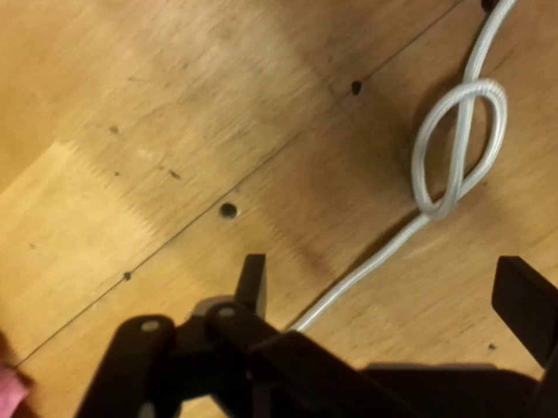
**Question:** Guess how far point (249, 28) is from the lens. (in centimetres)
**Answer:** 20.2

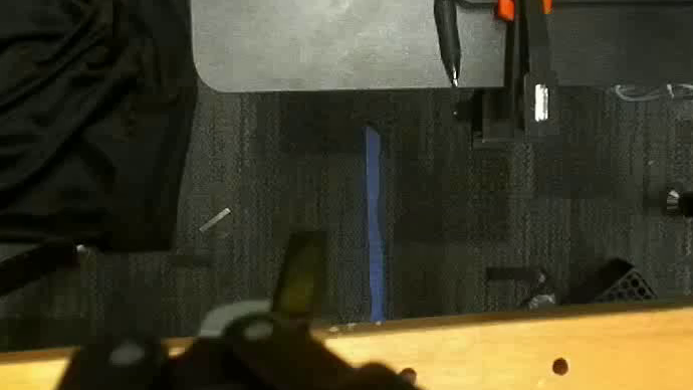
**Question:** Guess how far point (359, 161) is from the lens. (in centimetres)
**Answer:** 127.9

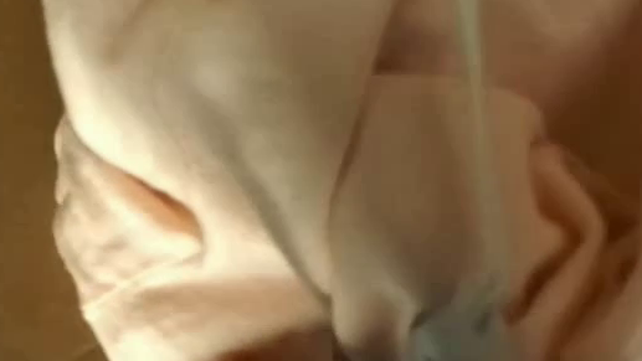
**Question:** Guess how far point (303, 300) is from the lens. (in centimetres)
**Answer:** 14.7

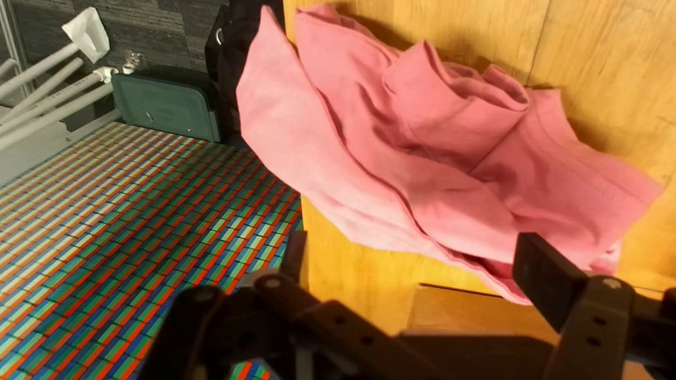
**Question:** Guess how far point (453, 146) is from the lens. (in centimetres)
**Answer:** 19.6

